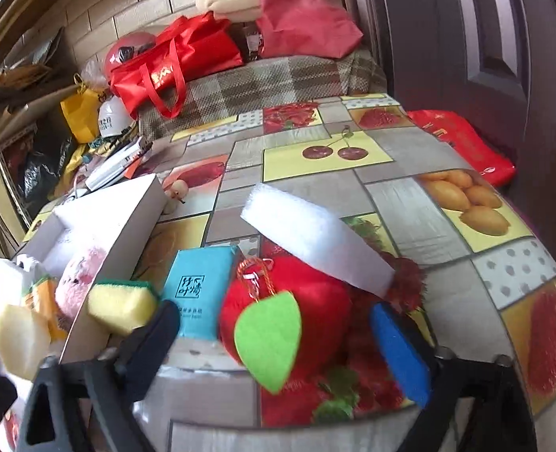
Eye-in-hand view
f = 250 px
Question: How much farther from the camera is pixel (410, 410) than pixel (122, 351), in centimeters? Just the number.
Answer: 2.5

Question: Which has more distance from the camera: pixel (260, 117) or pixel (83, 283)?
Answer: pixel (260, 117)

Question: Quick one: pixel (382, 46) nearer the lens than pixel (159, 381)? True or false?
Answer: False

Question: how far away is pixel (117, 266) from the camera in this shot
Answer in centimeters. Just the number.
Answer: 18.0

